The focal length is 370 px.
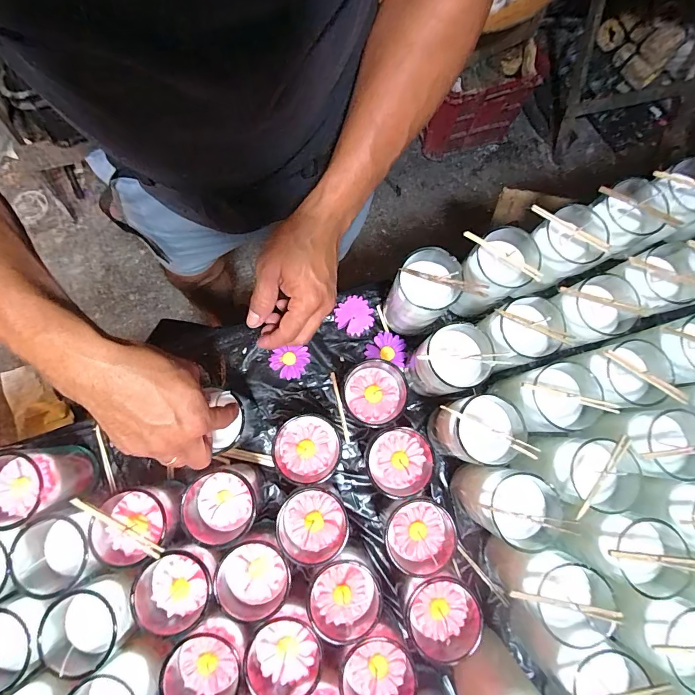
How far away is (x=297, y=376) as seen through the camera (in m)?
0.477

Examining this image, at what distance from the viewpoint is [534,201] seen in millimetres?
766

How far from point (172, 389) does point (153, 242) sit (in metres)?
0.396

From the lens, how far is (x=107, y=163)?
19.42 inches

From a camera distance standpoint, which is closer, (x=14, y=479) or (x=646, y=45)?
(x=14, y=479)

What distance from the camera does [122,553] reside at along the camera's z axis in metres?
0.373

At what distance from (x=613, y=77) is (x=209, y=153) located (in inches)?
62.45

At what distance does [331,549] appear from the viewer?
37.8 centimetres

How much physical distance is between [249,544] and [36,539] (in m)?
0.214

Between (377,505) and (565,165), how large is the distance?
4.563 ft

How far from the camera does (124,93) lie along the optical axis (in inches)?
9.55

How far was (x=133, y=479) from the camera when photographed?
0.455m

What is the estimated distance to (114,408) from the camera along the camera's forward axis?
284mm

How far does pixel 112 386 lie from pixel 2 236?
13.8cm

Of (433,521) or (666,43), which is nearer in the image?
(433,521)

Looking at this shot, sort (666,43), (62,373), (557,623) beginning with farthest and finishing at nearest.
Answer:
(666,43), (557,623), (62,373)

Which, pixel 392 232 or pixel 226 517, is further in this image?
pixel 392 232

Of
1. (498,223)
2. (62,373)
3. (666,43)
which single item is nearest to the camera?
(62,373)

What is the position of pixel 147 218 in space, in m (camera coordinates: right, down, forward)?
(-0.282, -0.182, 0.529)

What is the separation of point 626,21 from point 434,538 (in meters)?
1.624

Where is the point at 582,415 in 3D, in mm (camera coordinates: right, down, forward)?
(237, 68, 377)

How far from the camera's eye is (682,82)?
1281 millimetres

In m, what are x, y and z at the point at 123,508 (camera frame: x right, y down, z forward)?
(-0.227, 0.163, 0.380)
